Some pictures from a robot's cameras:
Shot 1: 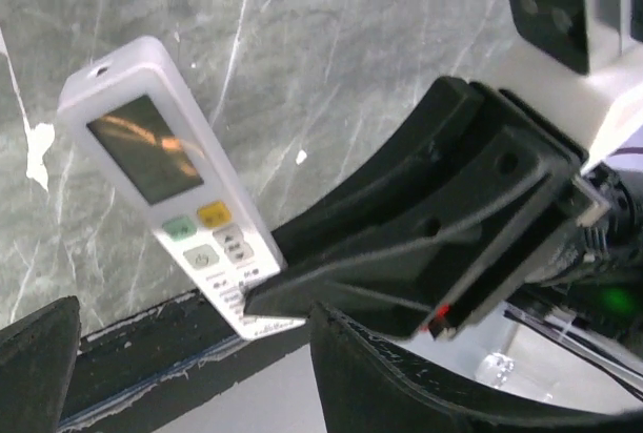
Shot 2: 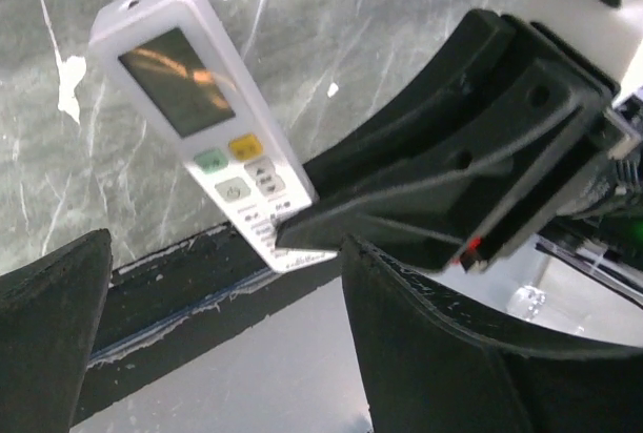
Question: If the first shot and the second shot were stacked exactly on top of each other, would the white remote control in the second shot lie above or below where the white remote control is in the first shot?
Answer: Above.

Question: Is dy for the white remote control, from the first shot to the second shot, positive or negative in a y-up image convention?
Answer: Positive.

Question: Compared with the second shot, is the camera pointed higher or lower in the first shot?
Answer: Higher.

